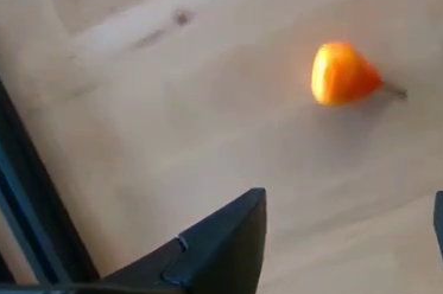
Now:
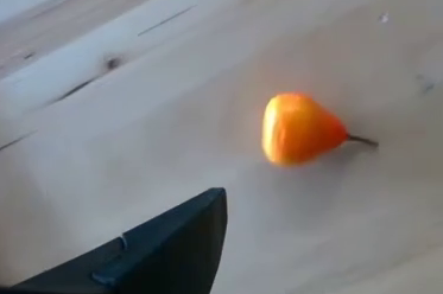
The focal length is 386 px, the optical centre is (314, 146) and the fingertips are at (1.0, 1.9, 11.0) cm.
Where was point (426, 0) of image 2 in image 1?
out of view
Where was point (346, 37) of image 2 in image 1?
[383, 1]
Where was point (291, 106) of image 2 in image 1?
[339, 53]
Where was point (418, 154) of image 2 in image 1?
[439, 103]
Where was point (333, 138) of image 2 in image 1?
[371, 83]
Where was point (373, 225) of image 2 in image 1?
[399, 163]
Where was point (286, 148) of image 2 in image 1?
[334, 90]
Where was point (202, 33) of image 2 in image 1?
out of view
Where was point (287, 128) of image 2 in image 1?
[336, 71]
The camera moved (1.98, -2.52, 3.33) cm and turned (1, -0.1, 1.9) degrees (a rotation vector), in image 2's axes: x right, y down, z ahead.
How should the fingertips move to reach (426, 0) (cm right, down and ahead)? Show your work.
Match in image 1: out of view, so can't triangulate
Depth ≈ 16.2 cm
Right of the camera = (x - centre x) · depth / focal length = (426 - 314) · 16.2 / 386 = 4.7 cm
Down from the camera = (y - centre y) · depth / focal length = (0 - 146) · 16.2 / 386 = -6.1 cm
From the fingertips = (right, down, depth) - fingertips = (4.7, -6.1, 16.2) - (1.0, 1.9, 11.0) = (3.7, -8.0, 5.2) cm
If I closed now, would that point be between the fingertips? no
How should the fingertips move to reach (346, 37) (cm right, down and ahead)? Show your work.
Match in image 1: (383, 1)
Lens distortion: small
Corrected for the turn = (383, 1) rotated by (-1, 0.1, -1.9) degrees = (379, 6)
Shift in x = 379 - 346 = 33 px
Pixels from centre = 379 - 314 = 65 px
Depth = (focal length · move right - pixels from centre · move ahead) / shift = (386 · 1.98 - 65 · 3.33) / 33 = (764.28 - 216.45) / 33 = 547.83 / 33 = 16.6 cm
Right of the camera = (x - centre x) · depth / focal length = (346 - 314) · 16.6 / 386 = 1.4 cm
Down from the camera = (y - centre y) · depth / focal length = (37 - 146) · 16.6 / 386 = -4.7 cm
From the fingertips = (right, down, depth) - fingertips = (1.4, -4.7, 16.6) - (1.0, 1.9, 11.0) = (0.4, -6.6, 5.6) cm
If I closed now, would that point be between the fingertips? no
